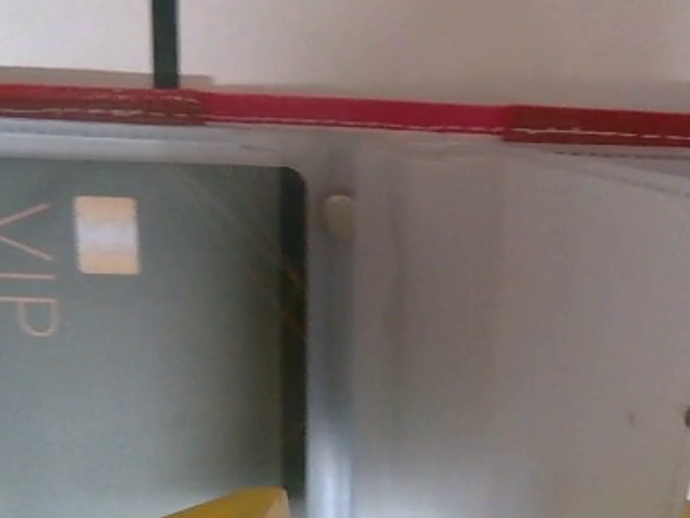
The distance between the lens and the surface at x=249, y=357 is 0.107m.
The dark grey VIP card seen at x=111, y=326 is at a depth of 0.108m.
The camera's distance to the surface at x=361, y=330 comes out to 0.105m.
The segment joining the dark grey VIP card seen at x=111, y=326 and the surface at x=290, y=105 has a length of 0.041m.
In camera coordinates, the surface at x=636, y=46 has a depth of 0.098m.
The vector from the surface at x=44, y=78 to the surface at x=636, y=46 has a length of 0.085m.
Measured point to point, the surface at x=249, y=357 and the surface at x=203, y=6 are 0.050m apart.
